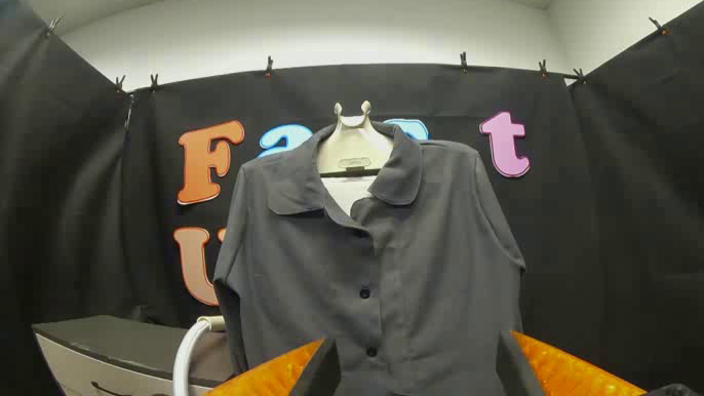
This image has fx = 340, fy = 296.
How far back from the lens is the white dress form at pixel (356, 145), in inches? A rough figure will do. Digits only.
22

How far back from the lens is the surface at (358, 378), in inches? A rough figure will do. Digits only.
16

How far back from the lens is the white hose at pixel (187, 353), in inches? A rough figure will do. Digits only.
19

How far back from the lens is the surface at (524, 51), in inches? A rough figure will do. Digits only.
79

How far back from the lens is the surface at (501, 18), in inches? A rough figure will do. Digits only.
82

